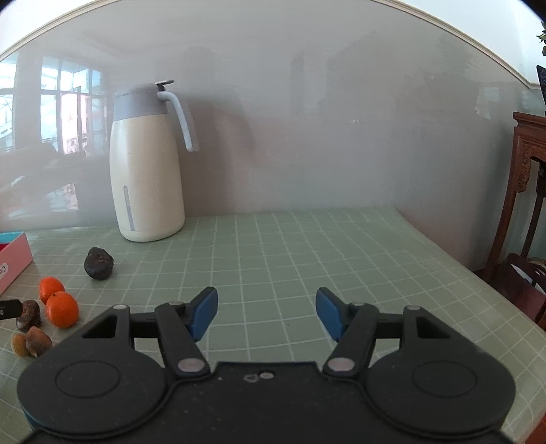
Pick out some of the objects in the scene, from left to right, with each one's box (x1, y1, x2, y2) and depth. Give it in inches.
1. black plastic object: [17, 287, 515, 444], 1.9 in
2. black plastic object: [84, 247, 114, 280], 11.6 in
3. white thermos jug: [110, 80, 198, 241], 14.3 in

